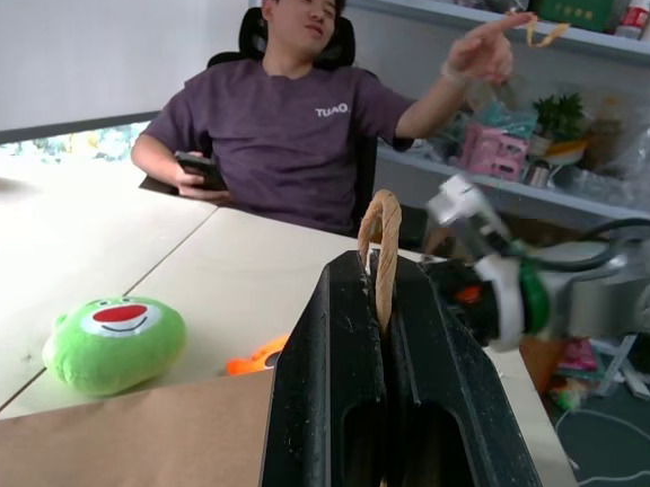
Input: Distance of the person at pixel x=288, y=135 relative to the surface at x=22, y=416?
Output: 33.1 inches.
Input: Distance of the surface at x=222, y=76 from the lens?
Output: 42.8 inches.
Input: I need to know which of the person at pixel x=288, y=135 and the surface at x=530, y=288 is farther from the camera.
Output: The person at pixel x=288, y=135.
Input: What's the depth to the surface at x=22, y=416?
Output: 10.2 inches.
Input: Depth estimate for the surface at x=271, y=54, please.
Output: 41.0 inches.
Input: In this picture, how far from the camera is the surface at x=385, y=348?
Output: 2.7 inches.
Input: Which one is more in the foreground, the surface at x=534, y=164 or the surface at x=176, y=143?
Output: The surface at x=176, y=143.
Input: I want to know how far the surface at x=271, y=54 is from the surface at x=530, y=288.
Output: 36.2 inches.
